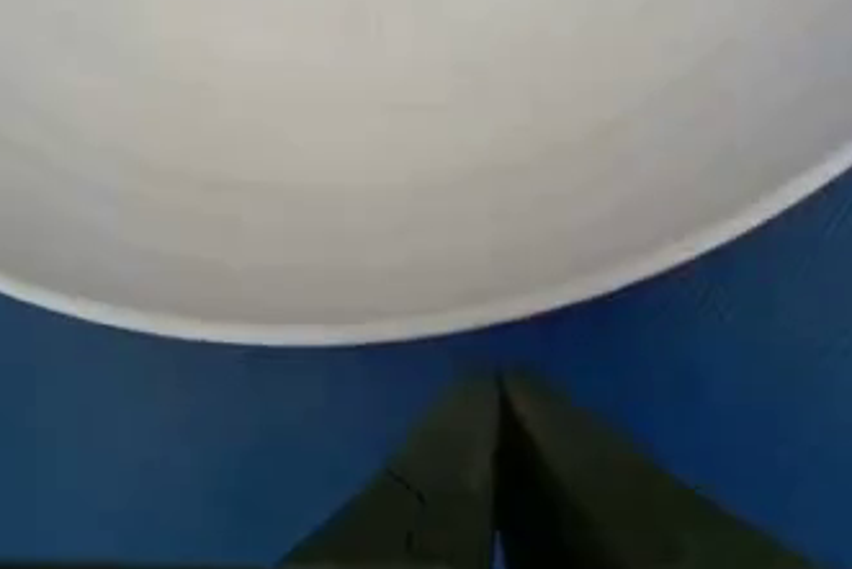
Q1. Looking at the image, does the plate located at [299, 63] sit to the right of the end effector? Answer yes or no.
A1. no

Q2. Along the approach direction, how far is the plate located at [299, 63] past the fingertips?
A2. 0.055 meters more.

